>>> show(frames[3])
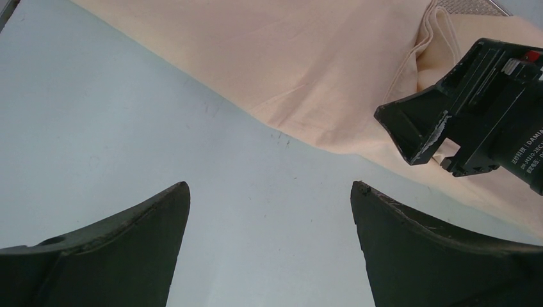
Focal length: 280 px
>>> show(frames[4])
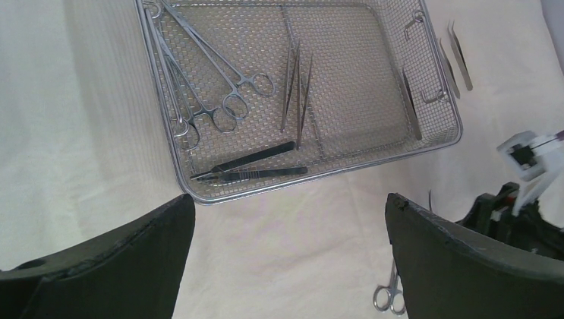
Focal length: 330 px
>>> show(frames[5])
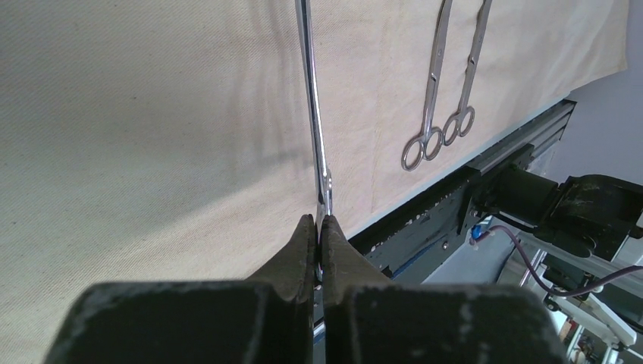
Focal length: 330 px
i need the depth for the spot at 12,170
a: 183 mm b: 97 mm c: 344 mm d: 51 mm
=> b
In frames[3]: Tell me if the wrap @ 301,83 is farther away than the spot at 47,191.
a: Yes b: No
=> a
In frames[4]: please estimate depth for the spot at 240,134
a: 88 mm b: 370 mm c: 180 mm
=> b
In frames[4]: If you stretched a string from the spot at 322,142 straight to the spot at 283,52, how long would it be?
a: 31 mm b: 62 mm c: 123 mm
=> c
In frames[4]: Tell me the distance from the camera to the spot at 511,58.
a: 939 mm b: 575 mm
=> b
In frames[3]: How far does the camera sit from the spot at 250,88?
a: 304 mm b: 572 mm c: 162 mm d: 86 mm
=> a
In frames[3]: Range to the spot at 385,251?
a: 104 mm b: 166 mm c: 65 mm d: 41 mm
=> a
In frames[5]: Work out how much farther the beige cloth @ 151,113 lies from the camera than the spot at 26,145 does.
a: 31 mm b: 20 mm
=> b
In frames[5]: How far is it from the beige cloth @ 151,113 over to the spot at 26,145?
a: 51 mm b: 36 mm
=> b
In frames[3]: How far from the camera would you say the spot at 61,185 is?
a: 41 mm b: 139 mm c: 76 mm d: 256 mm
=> d
